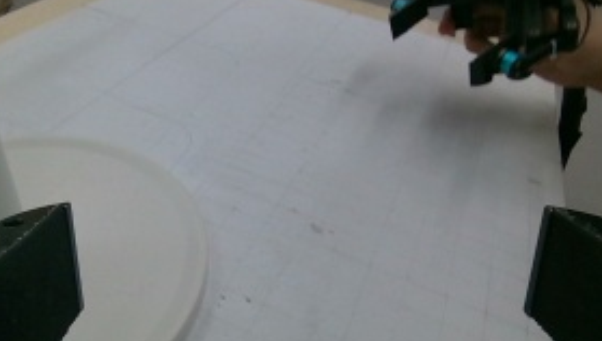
Q1. I'd like to know the distance between point column 171, row 188 and point column 147, row 195. [cm] Format: JSON
A1. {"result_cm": 1.6}

Q2. Estimate the distance from the camera to point column 96, row 197. [cm] Format: JSON
A2. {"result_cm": 27.9}

Q3. Point column 42, row 76 — depth? [cm] Format: JSON
A3. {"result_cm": 39.0}

Q4. How far away does point column 111, row 318 sit from the point where this was shot? [cm] Format: JSON
A4. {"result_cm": 21.9}

Q5. Find the distance between point column 171, row 188 and the camera. [cm] Format: JSON
A5. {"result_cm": 29.9}

